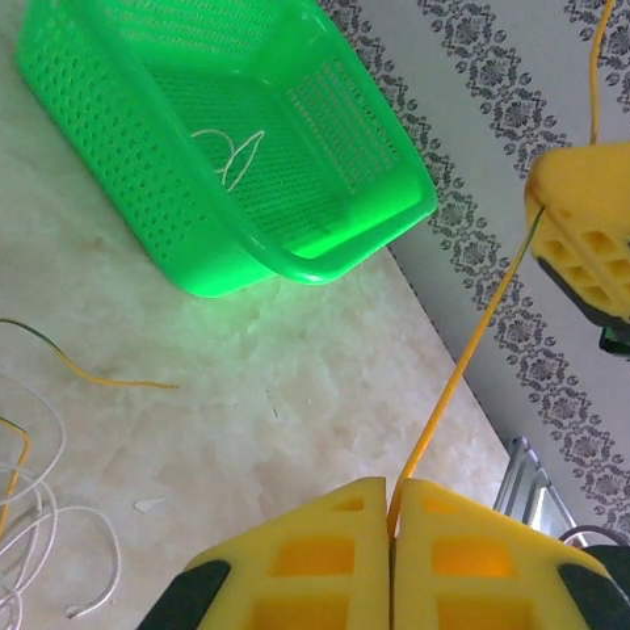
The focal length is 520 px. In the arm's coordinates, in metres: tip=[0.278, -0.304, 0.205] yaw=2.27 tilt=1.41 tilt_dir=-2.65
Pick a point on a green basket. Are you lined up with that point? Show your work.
Green basket: at (135, 75)
Going straight down, the gripper lands: left of the image
Offset right in the image ~ -0.089 m (measured in the arm's xy plane; from this camera angle, the point appears right of the landing spot)
Offset up in the image ~ 0.214 m
Image right, in the arm's axes = (cos(yaw), sin(yaw)) = (cos(2.27), sin(2.27)) = (-0.644, 0.765)
Image up, in the arm's axes = (-sin(yaw), cos(yaw)) = (-0.765, -0.644)
Move = offset right * image right + offset up * image up = -0.089 * (-0.644, 0.765) + 0.214 * (-0.765, -0.644) = (-0.106, -0.206) m
Goal = tip + move = (0.278, -0.304) + (-0.106, -0.206) = (0.172, -0.510) m
Length of the move = sqrt((-0.106)**2 + (-0.206)**2) = 0.232 m
Lined up (within 0.02 m)? 0.232 >= 0.02, so no
